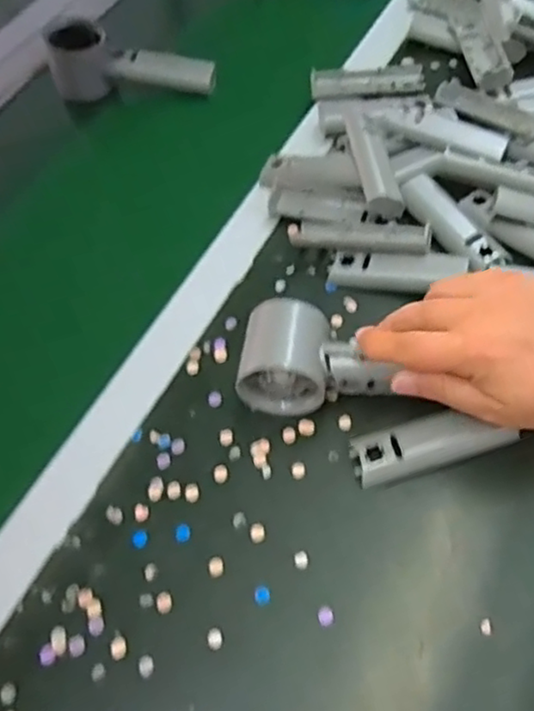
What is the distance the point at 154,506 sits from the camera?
0.43m

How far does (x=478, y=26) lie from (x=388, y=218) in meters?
0.28

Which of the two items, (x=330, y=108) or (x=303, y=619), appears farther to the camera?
(x=330, y=108)

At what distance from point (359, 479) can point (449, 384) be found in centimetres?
8.5

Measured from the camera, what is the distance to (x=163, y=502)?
1.430 ft

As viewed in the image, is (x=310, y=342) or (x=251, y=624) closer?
(x=251, y=624)

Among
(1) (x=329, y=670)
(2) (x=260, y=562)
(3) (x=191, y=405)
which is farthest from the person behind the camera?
(3) (x=191, y=405)

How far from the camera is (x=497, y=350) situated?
0.35 meters

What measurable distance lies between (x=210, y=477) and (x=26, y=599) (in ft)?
0.41

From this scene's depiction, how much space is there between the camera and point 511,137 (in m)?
0.55

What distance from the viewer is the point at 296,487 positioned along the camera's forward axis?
0.43 m

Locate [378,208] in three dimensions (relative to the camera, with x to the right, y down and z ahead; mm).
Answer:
(89, -115, 522)

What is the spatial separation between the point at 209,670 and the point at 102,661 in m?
0.06

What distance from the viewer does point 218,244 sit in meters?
0.56

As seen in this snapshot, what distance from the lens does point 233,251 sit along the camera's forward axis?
55.0 centimetres

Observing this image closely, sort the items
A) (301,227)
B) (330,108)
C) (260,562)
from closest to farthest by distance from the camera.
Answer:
(260,562), (301,227), (330,108)

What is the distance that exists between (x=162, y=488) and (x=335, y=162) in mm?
304

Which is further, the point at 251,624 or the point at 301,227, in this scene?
the point at 301,227

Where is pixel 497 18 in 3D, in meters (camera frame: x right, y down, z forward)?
(0.230, -0.335, 0.649)

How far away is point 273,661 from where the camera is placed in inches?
14.71

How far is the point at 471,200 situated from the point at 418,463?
0.24 meters

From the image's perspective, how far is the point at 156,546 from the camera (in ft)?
1.38

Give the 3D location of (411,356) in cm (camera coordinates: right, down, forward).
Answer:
(8.3, 0.1, 37.4)
